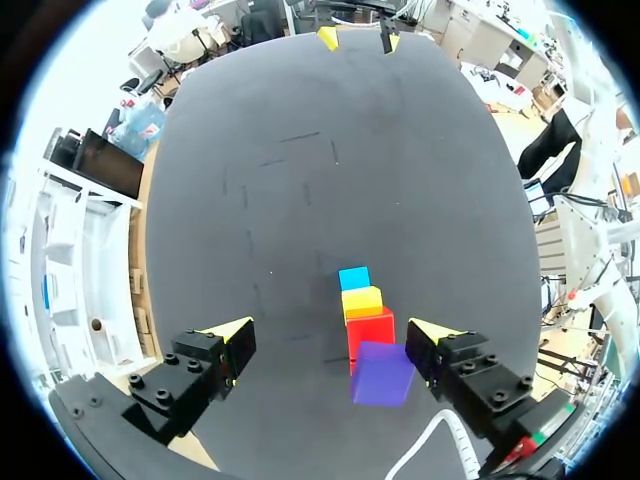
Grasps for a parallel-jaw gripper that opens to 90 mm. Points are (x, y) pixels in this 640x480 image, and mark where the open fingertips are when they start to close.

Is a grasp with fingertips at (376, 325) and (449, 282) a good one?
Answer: No

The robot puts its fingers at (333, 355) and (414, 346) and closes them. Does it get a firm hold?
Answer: Yes

